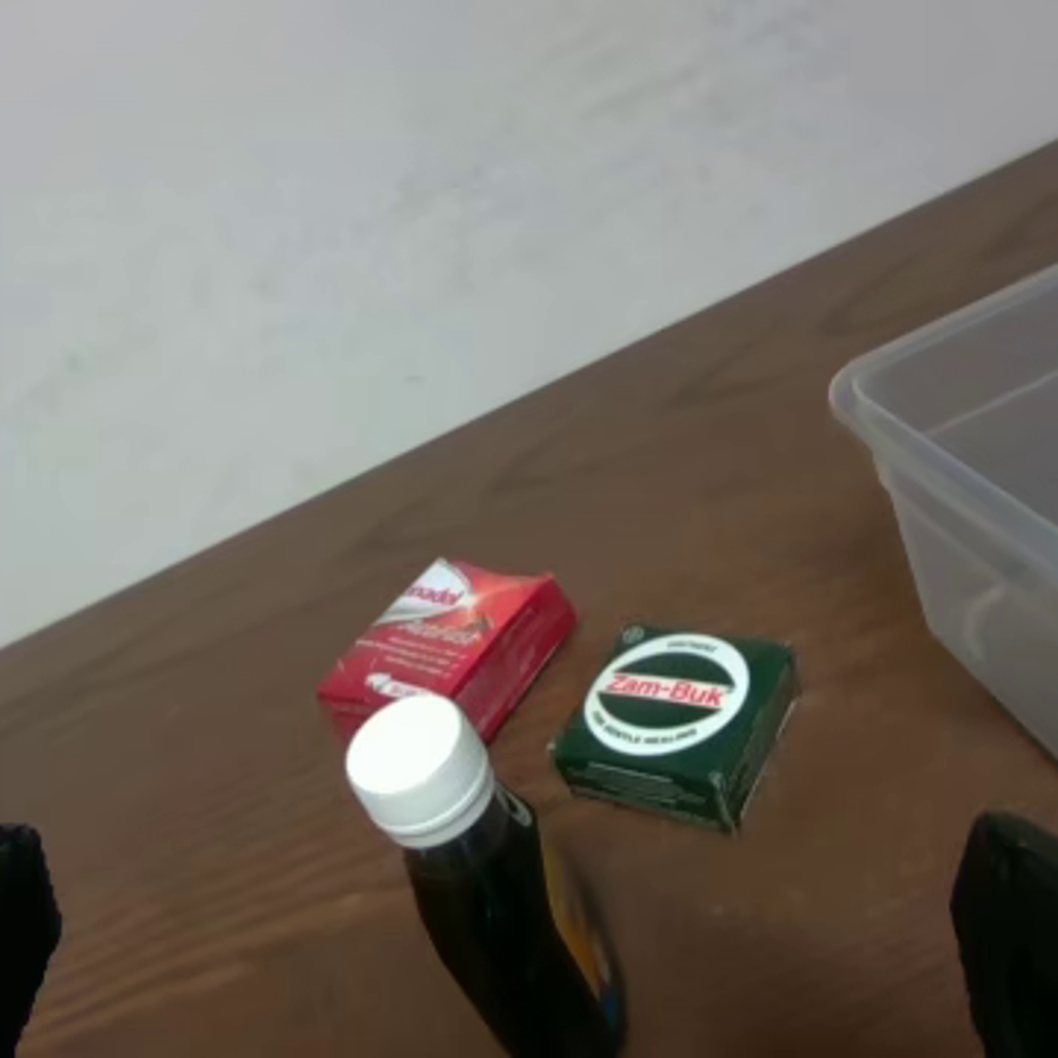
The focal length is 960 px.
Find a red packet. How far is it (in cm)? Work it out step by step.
Position in the image: (448, 648)
Opposite edges: (386, 613), (516, 708)
Size in pixels = √((516 - 386)² + (708 - 613)²) = 161 px
True size ≈ 6.9 cm
Distance from the camera = focal length · true size / size in pixels = 960 · 6.9 / 161 = 41.1 cm
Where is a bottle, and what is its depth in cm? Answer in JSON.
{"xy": [489, 886], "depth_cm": 21.7}
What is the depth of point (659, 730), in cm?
31.0
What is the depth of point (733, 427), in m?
0.498
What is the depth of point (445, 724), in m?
0.218
